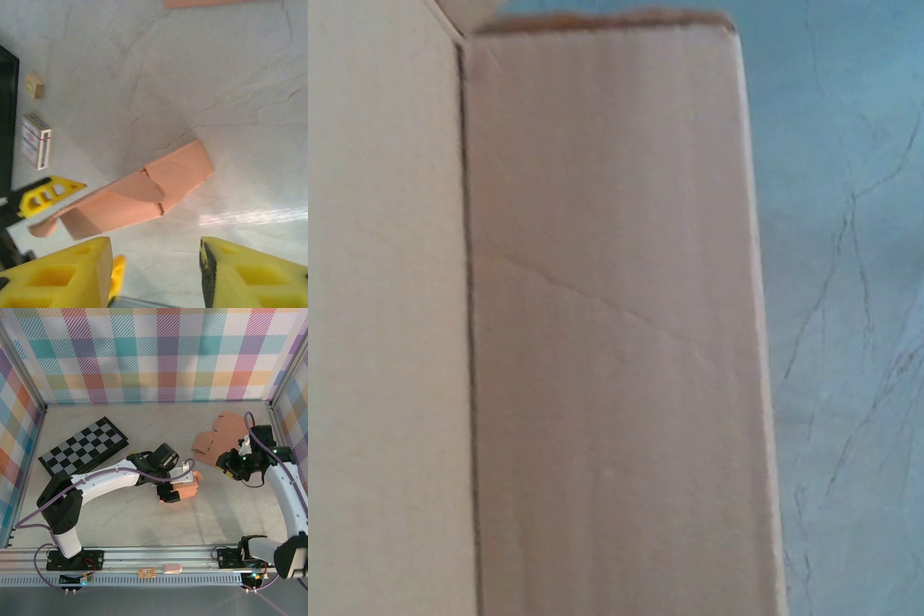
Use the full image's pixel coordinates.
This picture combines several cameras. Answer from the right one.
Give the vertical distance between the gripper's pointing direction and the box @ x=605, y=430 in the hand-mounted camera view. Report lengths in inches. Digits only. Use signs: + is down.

-0.8

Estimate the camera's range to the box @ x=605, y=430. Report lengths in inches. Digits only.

3.5

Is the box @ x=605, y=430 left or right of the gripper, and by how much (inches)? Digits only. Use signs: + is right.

-0.5

